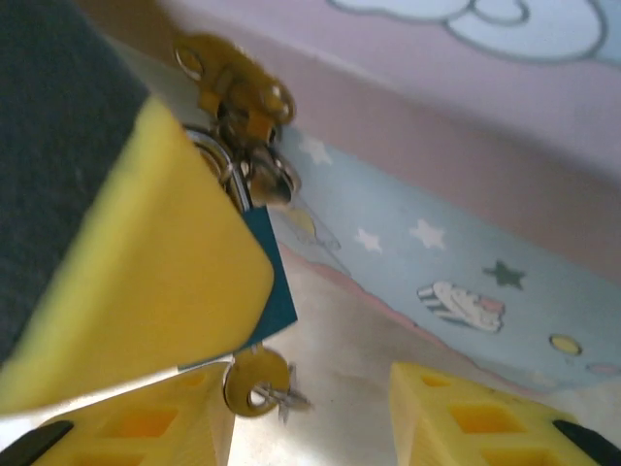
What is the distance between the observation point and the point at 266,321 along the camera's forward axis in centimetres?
7.3

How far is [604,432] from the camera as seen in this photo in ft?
0.422

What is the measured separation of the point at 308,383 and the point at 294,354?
1.1 centimetres

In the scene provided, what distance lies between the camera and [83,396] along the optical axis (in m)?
0.042

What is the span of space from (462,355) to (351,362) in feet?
0.130

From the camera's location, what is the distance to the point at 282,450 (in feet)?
0.440

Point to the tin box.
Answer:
(466, 244)

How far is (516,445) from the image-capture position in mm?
58

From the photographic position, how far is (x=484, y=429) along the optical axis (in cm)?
7.2

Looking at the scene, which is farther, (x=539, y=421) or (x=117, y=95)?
(x=539, y=421)

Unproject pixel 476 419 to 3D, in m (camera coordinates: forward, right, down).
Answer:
(0.072, 0.032, 0.035)

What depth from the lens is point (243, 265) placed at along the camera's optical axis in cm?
6.1

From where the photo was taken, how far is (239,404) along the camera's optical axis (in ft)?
0.275

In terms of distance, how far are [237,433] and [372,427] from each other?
48 mm

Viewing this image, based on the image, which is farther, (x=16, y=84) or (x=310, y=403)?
(x=310, y=403)

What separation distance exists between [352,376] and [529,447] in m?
0.085

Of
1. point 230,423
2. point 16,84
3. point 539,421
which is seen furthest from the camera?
point 230,423

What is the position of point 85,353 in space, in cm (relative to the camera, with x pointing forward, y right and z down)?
(4.0, -2.4, 1.2)
